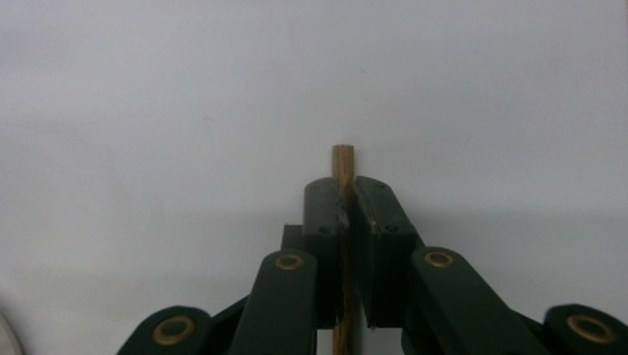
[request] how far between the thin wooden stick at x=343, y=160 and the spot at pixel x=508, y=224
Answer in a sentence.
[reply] The distance is about 56 millimeters.
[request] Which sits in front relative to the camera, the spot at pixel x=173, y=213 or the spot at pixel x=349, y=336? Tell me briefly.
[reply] The spot at pixel x=349, y=336.
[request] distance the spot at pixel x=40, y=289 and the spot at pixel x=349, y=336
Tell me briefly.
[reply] approx 113 millimeters
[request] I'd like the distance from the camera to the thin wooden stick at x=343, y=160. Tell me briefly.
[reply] 112 millimeters.
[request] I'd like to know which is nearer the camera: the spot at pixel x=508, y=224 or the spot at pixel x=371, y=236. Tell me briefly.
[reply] the spot at pixel x=371, y=236
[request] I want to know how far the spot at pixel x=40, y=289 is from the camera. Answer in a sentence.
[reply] It's 123 millimeters away.
